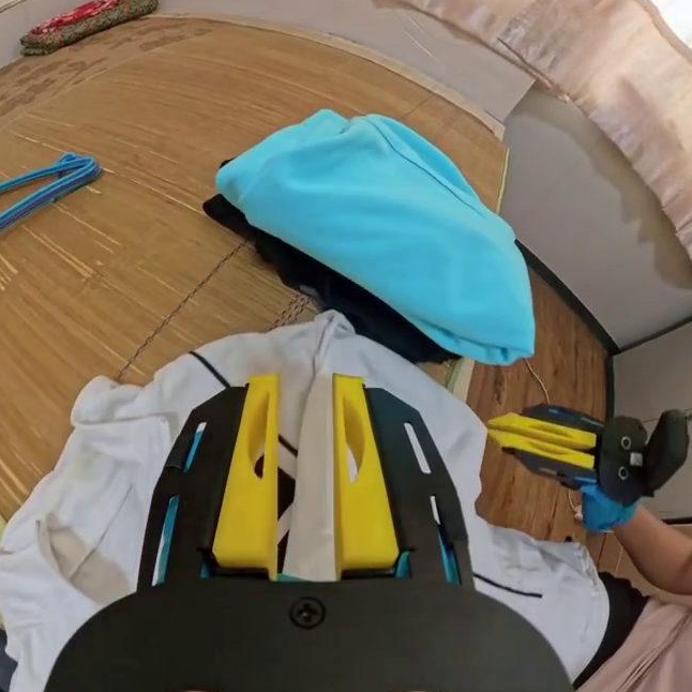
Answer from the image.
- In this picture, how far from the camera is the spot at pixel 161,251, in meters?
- ~0.270 m
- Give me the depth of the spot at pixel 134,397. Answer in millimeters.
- ~186 mm
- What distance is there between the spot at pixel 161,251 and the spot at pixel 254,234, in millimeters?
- ~100 mm
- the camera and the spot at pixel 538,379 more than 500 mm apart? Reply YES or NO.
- YES
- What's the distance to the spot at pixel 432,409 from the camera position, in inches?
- ~11.0 in
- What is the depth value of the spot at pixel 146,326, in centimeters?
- ~23.5 cm
